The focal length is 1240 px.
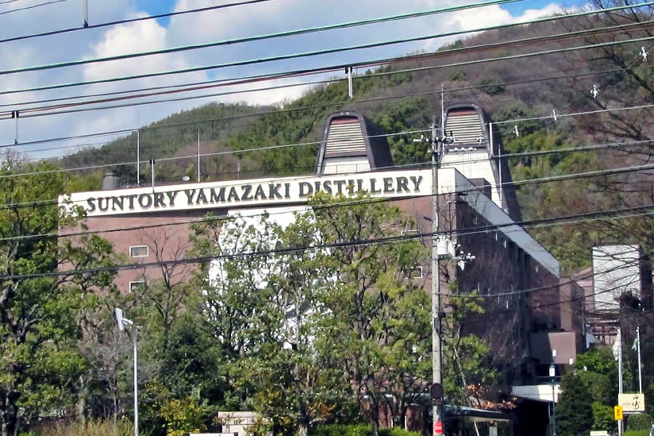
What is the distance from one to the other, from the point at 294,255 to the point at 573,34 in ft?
95.6

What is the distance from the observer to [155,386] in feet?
152

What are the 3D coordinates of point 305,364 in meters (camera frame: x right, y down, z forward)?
(-0.78, 5.35, 45.23)

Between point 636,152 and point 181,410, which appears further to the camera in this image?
point 181,410

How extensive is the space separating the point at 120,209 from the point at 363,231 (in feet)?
94.5

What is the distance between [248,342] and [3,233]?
1025 cm

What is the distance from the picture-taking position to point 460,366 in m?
49.1

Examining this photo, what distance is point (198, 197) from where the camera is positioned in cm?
7054

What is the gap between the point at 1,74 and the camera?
19183mm

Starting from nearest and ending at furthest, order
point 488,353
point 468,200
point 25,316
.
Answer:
point 25,316
point 488,353
point 468,200

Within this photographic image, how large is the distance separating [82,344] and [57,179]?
6.79 meters

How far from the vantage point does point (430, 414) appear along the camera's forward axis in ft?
188

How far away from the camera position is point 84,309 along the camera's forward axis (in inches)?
1859

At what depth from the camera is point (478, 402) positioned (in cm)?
6029

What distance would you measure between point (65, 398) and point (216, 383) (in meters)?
6.34

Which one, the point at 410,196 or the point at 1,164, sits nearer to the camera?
the point at 1,164

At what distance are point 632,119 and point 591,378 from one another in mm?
45826

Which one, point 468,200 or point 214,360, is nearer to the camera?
point 214,360

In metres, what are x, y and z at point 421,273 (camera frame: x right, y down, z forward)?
(3.87, 2.27, 51.13)

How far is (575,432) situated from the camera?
7690cm

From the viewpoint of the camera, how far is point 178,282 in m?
58.7

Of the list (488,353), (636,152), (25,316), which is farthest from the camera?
(488,353)

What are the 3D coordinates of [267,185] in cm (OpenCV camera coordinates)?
(-339, -184, 6972)
